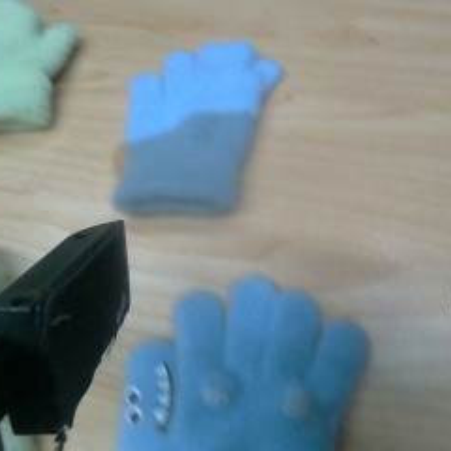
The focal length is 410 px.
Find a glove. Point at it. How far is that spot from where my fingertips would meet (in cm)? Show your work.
Where the fingertips would meet: pixel (283, 249), depth ≈ 11.2 cm
Glove: pixel (245, 388), depth ≈ 14.7 cm
Ahead = object depth - fingertip depth = 14.7 - 11.2 = 3.5 cm
Right of the fingertips ≈ -1.1 cm
Down from the fingertips ≈ 5.2 cm
Distance = sqrt(ahead^2 + right^2 + down^2) = sqrt(3.5^2 + (-1.1)^2 + 5.2^2) = 6.4 cm
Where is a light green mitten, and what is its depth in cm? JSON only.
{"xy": [0, 53], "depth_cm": 24.4}
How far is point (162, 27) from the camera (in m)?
0.284
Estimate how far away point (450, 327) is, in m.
0.163
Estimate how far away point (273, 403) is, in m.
0.143
